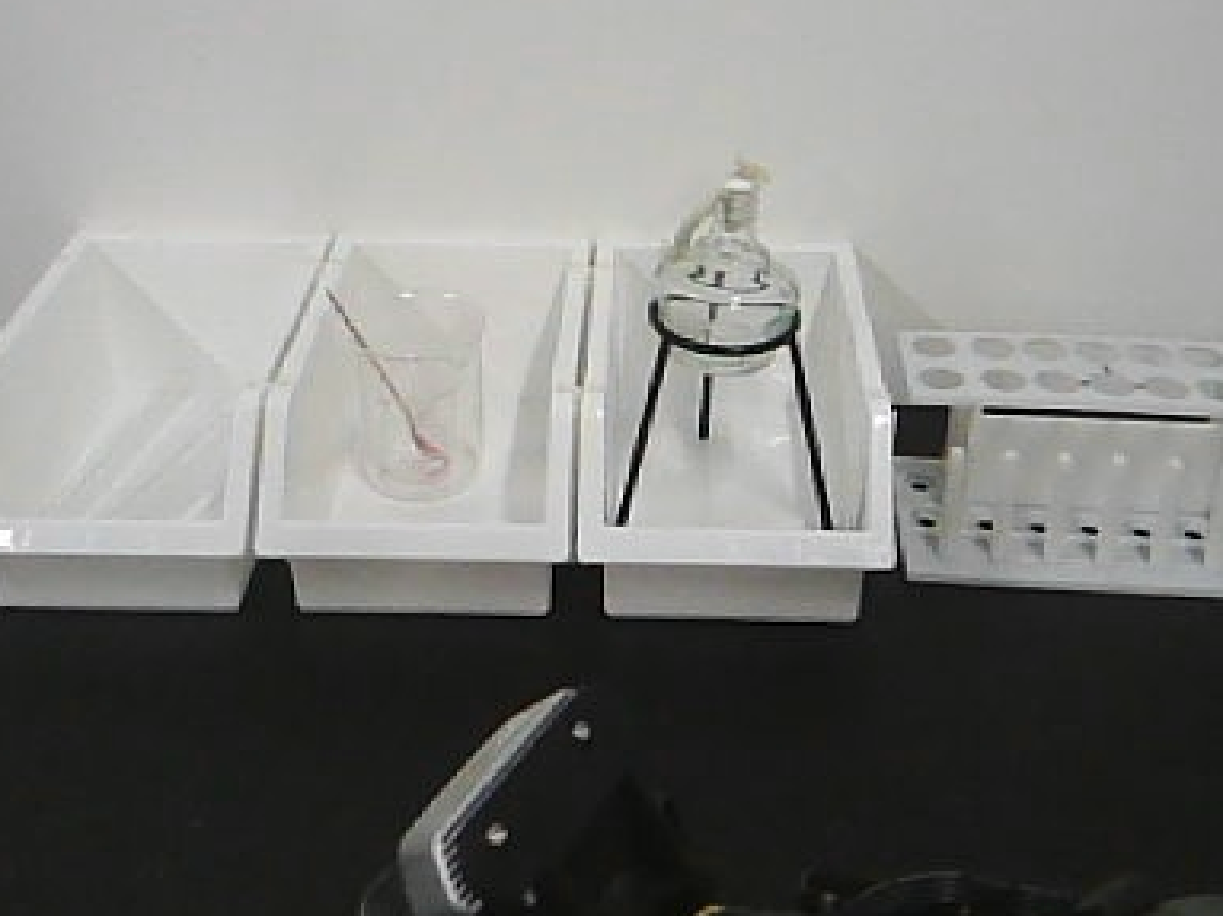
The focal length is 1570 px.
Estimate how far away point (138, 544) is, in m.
0.77
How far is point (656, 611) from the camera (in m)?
0.80
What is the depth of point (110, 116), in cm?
92.5
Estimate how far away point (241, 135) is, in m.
0.93
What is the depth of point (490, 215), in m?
0.95
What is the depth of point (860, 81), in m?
0.90
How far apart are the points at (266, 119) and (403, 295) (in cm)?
13.3
